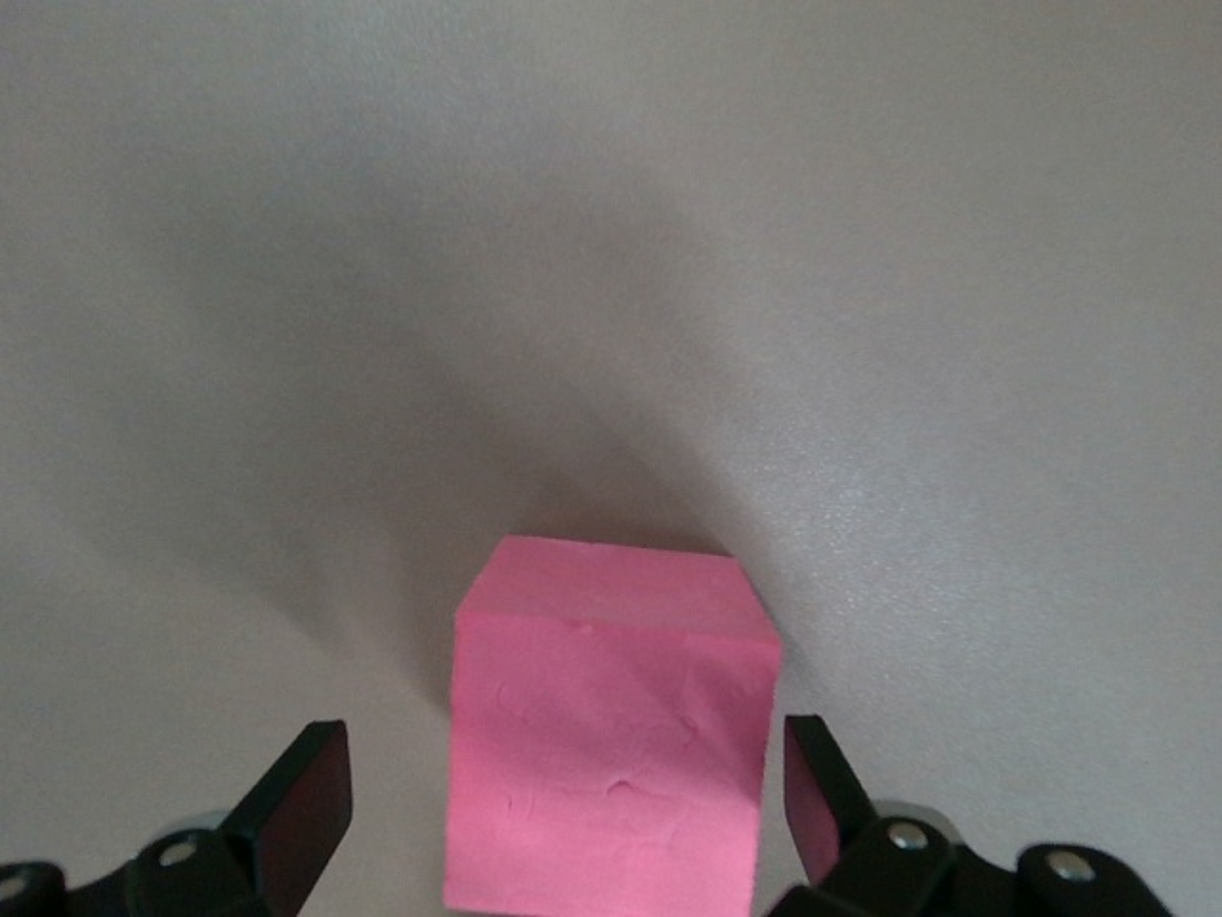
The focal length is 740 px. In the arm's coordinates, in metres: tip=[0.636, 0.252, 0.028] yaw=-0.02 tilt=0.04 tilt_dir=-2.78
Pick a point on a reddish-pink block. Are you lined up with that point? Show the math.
Reddish-pink block: pixel (613, 767)
Going straight down, the gripper lands at: (567, 730)
Error right in the image: about 0.011 m
Error up in the image: about 0.008 m (measured parallel to the ground, though from here the point appears below the landing spot)
Image right, in the arm's axes = (cos(yaw), sin(yaw)) = (cos(-0.02), sin(-0.02)) = (1.000, -0.020)
Image up, in the arm's axes = (-sin(yaw), cos(yaw)) = (0.020, 1.000)
Move = error right * image right + error up * image up = 0.011 * (1.000, -0.020) + 0.008 * (0.020, 1.000) = (0.011, 0.008) m
Target = tip + move = (0.636, 0.252) + (0.011, 0.008) = (0.647, 0.260) m
Distance to move = sqrt(0.011^2 + 0.008^2) = 0.014 m
Lined up (within 0.02 m)? 0.014 < 0.02, so yes
